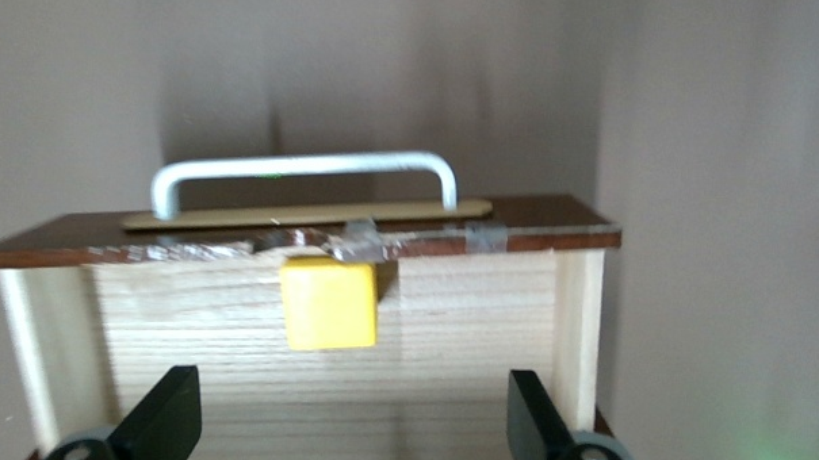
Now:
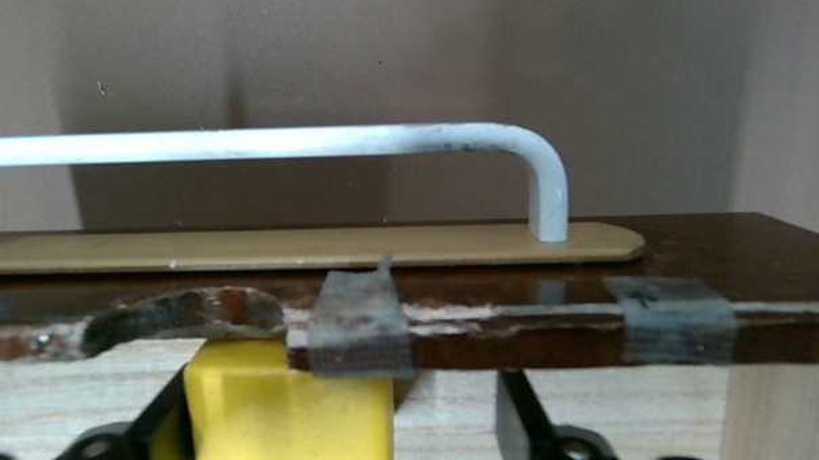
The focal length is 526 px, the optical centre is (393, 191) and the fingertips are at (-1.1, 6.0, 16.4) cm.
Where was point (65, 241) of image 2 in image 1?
[219, 212]
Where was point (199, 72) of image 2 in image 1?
[251, 107]
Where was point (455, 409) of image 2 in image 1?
[411, 301]
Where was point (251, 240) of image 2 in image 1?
[306, 210]
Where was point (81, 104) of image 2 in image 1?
[174, 128]
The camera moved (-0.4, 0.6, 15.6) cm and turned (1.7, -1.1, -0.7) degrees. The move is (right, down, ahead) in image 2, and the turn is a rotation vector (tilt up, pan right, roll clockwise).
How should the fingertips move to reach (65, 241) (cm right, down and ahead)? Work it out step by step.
In image 1: (219, 212)
Lens distortion: small
Corrected for the turn = (219, 212) rotated by (-1.7, 1.1, 0.7) degrees = (230, 225)
Disparity in x = 230 - 65 = 165 px
Pixels from centre = 230 - 393 = -163 px
Depth = (focal length * move right - pixels from centre * move ahead) / disparity = (526 * (-0.4) - (-163) * 15.6) / 165 = (-210.4 - (-2542.8)) / 165 = 2332.4 / 165 = 14.1 cm
Right of the camera = (x - centre x) * depth / focal length = (65 - 393) * 14.1 / 526 = -8.8 cm
Down from the camera = (y - centre y) * depth / focal length = (241 - 191) * 14.1 / 526 = 1.3 cm
From the fingertips = (right, down, depth) - fingertips = (-8.8, 1.3, 14.1) - (-1.1, 6.0, 16.4) = (-7.7, -4.7, -2.3) cm
Between the fingers? no
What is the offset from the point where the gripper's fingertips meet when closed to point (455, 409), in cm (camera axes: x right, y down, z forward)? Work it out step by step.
In image 1: (411, 301)
Lens distortion: small
Corrected for the turn = (411, 301) rotated by (-1.7, 1.1, 0.7) degrees = (420, 318)
Disparity in y = 318 - 409 = -91 px
Pixels from centre = 318 - 191 = 127 px
Depth = (focal length * move down - pixels from centre * move ahead) / disparity = (526 * 0.6 - 127 * 15.6) / (-91) = (315.6 - 1981.2) / (-91) = -1665.6 / (-91) = 18.3 cm
Right of the camera = (x - centre x) * depth / focal length = (455 - 393) * 18.3 / 526 = 2.2 cm
Down from the camera = (y - centre y) * depth / focal length = (409 - 191) * 18.3 / 526 = 7.6 cm
From the fingertips = (right, down, depth) - fingertips = (2.2, 7.6, 18.3) - (-1.1, 6.0, 16.4) = (3.3, 1.6, 1.9) cm
Between the fingers? no
